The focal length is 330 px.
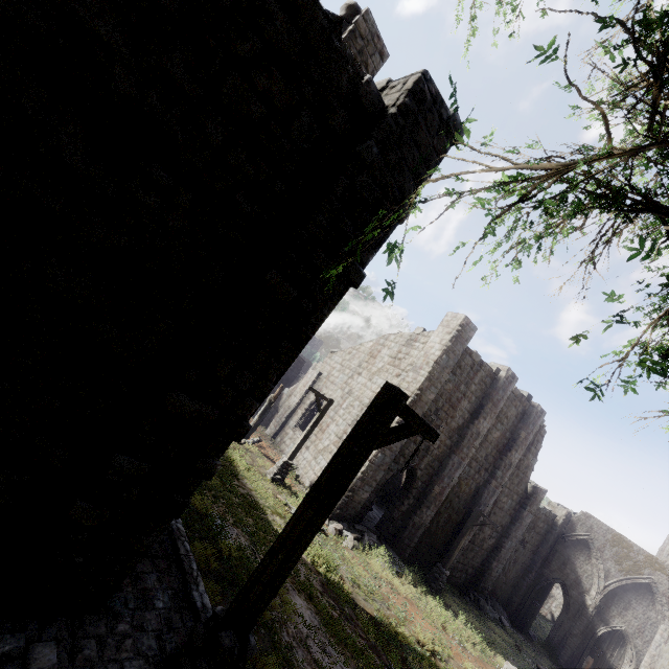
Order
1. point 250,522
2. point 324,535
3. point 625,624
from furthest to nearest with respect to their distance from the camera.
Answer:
point 625,624, point 324,535, point 250,522

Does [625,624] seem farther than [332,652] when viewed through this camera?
Yes

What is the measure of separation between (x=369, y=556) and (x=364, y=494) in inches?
108

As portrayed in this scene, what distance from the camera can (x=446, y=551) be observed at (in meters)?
20.3

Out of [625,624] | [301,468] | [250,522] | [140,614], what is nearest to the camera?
[140,614]

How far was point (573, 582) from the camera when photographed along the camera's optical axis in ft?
80.4

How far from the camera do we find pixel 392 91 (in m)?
5.20

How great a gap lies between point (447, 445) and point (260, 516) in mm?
11671

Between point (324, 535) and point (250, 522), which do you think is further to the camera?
point (324, 535)

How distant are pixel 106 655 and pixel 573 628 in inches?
1272

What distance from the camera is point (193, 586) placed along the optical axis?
5.84m

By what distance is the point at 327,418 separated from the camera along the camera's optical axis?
21.4m

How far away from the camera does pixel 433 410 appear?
18.2 m

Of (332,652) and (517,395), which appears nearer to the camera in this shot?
(332,652)

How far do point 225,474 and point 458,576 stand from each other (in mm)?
18154

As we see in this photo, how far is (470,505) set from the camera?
20.9m

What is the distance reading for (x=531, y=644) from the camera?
74.5 feet

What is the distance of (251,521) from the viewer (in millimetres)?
11133

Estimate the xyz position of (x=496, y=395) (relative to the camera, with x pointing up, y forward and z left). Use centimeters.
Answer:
(-357, 1953, -943)

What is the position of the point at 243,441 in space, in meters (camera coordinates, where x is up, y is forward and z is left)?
(-5.72, 17.86, 4.88)

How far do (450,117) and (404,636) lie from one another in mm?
13908

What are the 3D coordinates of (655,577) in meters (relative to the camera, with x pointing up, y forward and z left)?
(-16.87, 23.22, -22.31)

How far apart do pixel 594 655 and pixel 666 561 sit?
10.0 meters
